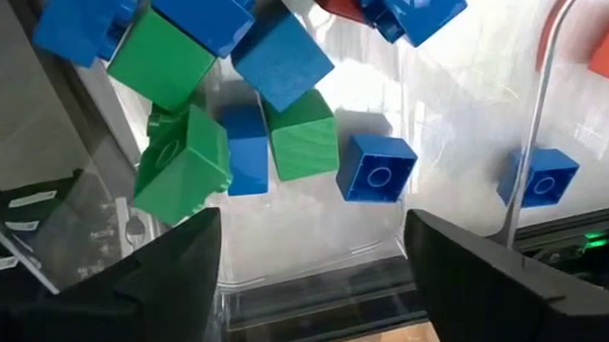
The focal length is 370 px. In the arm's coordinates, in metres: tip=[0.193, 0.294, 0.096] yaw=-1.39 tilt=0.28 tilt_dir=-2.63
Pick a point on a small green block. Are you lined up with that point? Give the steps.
Small green block: pixel (302, 127)
Going straight down, the gripper lands at: (290, 115)
Offset right in the picture ≈ 0.004 m
Offset up in the picture ≈ -0.005 m
Picture right, in the arm's axes = (cos(yaw), sin(yaw)) = (cos(-1.39), sin(-1.39)) = (0.180, -0.984)
Picture up, in the arm's axes = (-sin(yaw), cos(yaw)) = (0.984, 0.180)
Move = offset right · picture right + offset up · picture up = 0.004 · (0.180, -0.984) + (-0.005) · (0.984, 0.180) = (-0.004, -0.005) m
Goal = tip + move = (0.193, 0.294) + (-0.004, -0.005) = (0.189, 0.289) m
Distance to move = √((-0.004)² + (-0.005)²) = 0.006 m
Lined up (within 0.02 m)? 0.006 < 0.02, so yes
